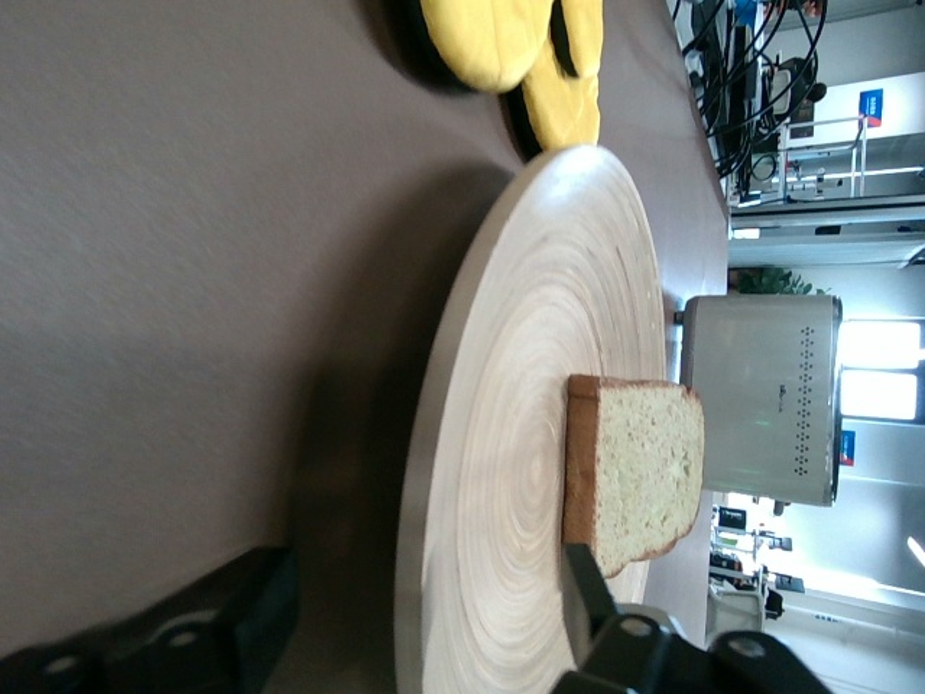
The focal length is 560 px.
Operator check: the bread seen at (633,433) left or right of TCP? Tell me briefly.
Hmm, right.
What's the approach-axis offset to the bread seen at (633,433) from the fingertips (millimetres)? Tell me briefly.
Looks like 160 mm.
